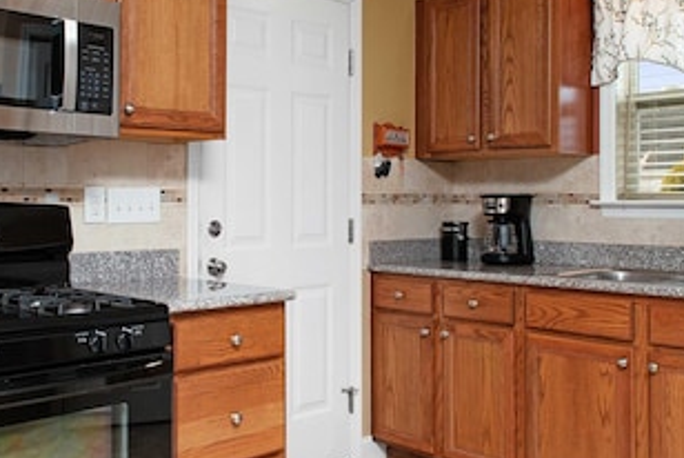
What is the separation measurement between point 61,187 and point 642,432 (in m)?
2.12

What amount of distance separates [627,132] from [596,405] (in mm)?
1235

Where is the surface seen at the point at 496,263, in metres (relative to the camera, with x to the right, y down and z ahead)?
(0.68, 0.15, 3.81)

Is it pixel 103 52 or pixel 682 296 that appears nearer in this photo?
pixel 103 52

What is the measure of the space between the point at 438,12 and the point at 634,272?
145 cm

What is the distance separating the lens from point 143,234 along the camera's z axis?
292 cm

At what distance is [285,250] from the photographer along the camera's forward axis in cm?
347

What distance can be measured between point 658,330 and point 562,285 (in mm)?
361

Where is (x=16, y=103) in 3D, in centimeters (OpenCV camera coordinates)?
(-89, -34, 222)

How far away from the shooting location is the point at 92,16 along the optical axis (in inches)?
92.0

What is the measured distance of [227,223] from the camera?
10.6 feet

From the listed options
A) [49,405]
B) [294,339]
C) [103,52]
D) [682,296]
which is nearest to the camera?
[49,405]

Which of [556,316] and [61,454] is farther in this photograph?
[556,316]

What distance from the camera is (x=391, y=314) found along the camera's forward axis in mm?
3762

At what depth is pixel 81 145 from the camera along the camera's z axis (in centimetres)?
272

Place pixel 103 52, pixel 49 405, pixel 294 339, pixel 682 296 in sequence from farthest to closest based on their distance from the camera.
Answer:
1. pixel 294 339
2. pixel 682 296
3. pixel 103 52
4. pixel 49 405

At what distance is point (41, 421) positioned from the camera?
196cm

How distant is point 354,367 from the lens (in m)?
3.79

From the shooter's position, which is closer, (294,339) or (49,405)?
(49,405)

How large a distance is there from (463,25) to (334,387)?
172cm

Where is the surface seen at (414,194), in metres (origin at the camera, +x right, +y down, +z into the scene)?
(0.34, -0.17, 4.02)

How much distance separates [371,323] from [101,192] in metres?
1.52

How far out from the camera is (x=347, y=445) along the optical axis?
3772 millimetres
